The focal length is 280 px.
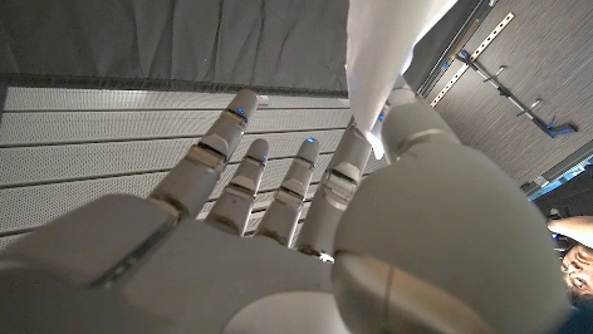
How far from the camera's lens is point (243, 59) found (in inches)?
28.27

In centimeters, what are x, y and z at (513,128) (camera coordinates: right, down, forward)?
(151.9, -24.7, 190.3)

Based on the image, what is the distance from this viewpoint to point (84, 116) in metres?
1.445

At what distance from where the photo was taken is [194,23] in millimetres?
613

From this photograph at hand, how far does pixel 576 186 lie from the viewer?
1.672 metres

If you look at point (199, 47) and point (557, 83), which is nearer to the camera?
point (199, 47)

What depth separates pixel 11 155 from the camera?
4.016 feet

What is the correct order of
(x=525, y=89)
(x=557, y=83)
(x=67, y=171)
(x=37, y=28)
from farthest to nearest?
(x=525, y=89) → (x=557, y=83) → (x=67, y=171) → (x=37, y=28)

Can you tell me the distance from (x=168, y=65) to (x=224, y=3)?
0.185 meters

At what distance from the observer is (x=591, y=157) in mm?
1554

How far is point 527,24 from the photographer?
1788 millimetres

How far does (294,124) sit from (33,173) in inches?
51.74

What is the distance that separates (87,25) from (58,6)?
44 millimetres

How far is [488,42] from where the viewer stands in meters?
2.024

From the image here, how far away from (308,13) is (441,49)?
54.4cm

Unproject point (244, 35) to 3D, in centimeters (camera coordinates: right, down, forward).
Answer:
(-12.1, -28.5, 67.1)

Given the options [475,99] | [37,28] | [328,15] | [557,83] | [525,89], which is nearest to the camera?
[37,28]

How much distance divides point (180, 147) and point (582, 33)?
232.4 centimetres

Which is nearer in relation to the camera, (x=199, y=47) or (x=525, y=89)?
(x=199, y=47)

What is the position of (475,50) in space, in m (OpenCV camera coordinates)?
(1.380, -0.825, 2.112)

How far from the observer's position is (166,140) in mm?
1514

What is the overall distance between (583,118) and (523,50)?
0.545m

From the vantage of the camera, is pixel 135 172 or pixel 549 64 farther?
pixel 549 64
